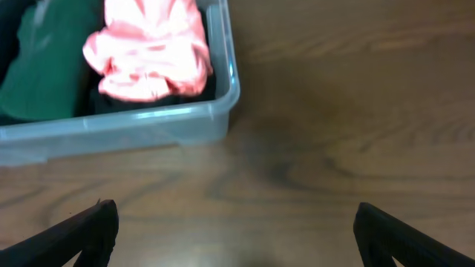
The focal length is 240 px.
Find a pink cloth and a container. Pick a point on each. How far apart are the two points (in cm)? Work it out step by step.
Pink cloth: at (147, 51), depth ≈ 24.6 cm
Container: at (27, 141), depth ≈ 25.2 cm
Difference across the image ≈ 16.0 cm
Depth difference = 25.2 − 24.6 = 0.6 cm
Total distance = √(difference across the image² + depth difference²) = √(16.0² + 0.6²) = 16.0 cm
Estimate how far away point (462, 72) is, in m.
0.39
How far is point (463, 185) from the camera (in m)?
0.32
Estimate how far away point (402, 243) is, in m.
0.07
